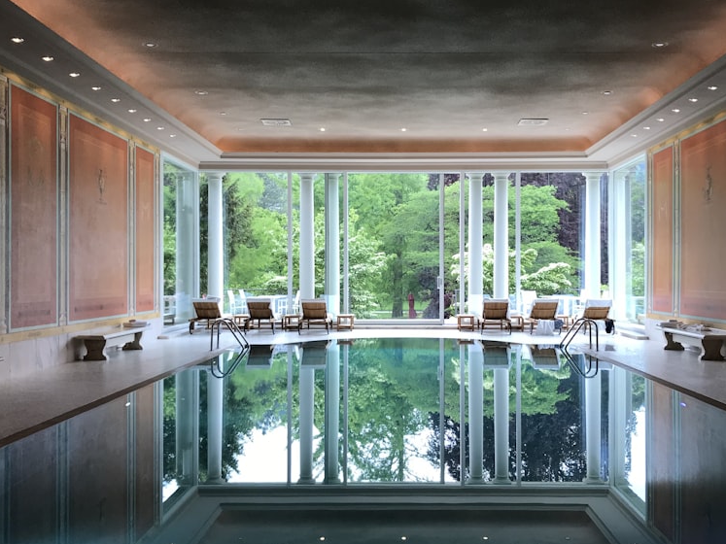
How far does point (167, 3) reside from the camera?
28.6 feet

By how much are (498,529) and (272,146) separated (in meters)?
15.8

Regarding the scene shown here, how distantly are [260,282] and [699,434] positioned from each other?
15.7m

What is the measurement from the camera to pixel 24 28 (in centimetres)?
822

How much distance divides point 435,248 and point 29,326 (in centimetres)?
1244

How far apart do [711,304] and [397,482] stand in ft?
30.4

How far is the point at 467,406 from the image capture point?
7.53m

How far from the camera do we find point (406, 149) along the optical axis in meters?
18.5

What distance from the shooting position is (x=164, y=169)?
1733 centimetres

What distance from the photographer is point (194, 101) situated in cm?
1391

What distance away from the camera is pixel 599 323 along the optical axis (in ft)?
57.1

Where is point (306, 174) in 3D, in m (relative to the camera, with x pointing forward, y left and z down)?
(19.20, 1.44, -2.51)

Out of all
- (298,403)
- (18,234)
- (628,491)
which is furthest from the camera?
(18,234)

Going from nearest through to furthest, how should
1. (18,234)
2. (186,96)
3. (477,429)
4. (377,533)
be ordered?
(377,533)
(477,429)
(18,234)
(186,96)

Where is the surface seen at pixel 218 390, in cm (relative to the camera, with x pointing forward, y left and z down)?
(875, 169, 139)

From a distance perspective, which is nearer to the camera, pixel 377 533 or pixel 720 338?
pixel 377 533

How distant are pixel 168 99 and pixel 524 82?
6362 mm

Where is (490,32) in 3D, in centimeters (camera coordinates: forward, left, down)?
(953, -165, -309)

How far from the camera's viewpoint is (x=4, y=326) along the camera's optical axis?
9.69 meters

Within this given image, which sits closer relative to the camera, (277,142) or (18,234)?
(18,234)

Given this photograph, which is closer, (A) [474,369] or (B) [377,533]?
(B) [377,533]

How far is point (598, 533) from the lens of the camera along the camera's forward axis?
3.76 m

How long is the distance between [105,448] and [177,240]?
13.5 m
